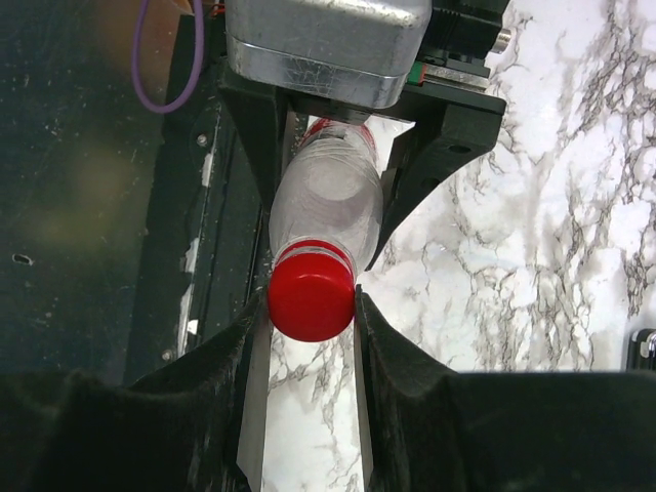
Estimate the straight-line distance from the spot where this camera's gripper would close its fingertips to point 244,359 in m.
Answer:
0.062

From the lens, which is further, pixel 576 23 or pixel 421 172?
pixel 576 23

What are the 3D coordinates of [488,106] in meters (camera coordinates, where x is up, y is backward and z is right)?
(0.048, -0.136, 0.054)

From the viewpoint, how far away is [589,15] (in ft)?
1.407

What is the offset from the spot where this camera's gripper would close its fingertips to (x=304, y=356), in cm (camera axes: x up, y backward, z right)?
(-9.9, -29.3, -2.2)

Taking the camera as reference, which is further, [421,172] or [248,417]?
[421,172]

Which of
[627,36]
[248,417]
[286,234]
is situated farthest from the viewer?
[627,36]

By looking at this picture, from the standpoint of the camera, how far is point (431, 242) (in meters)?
0.436

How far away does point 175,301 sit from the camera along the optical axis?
1.459ft

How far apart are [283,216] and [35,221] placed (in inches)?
16.37

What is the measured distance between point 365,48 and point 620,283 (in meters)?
0.469

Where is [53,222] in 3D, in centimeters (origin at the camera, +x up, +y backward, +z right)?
(2.8, -45.0, -31.3)

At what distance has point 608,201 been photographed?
0.429 m

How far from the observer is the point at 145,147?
1.462 feet

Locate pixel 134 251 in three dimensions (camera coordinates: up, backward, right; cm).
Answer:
(-0.4, -44.6, -21.8)

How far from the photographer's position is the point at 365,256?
0.185 m

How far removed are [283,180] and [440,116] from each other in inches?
3.14

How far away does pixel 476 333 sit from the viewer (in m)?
0.434

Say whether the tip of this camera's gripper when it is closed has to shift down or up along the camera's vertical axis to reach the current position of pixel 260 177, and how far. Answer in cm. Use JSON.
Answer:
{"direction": "up", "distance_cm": 5.3}

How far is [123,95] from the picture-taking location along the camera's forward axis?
0.446 meters

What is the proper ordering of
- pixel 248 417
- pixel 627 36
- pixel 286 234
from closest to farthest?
pixel 248 417 → pixel 286 234 → pixel 627 36

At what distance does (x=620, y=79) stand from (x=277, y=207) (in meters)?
0.446

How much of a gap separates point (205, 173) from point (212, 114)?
0.066m

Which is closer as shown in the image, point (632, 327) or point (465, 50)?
point (465, 50)

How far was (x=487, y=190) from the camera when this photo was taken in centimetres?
43.4

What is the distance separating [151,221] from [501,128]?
39.8 cm

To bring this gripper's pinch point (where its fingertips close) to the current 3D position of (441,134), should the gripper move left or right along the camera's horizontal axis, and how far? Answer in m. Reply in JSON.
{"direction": "right", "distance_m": 0.044}
